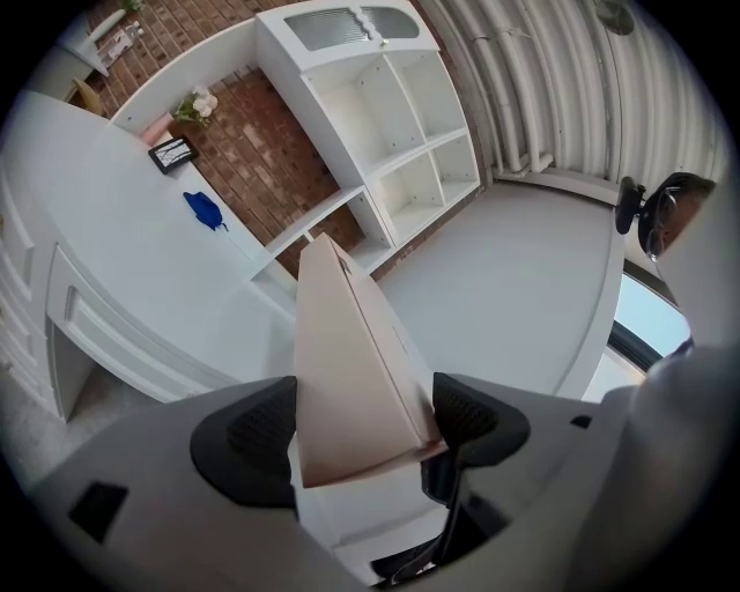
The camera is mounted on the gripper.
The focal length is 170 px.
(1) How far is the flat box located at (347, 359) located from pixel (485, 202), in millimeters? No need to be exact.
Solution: ~1687 millimeters
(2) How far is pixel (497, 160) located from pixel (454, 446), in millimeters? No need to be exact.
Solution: ~1836 millimeters
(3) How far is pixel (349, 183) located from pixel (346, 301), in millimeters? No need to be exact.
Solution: ~665 millimeters
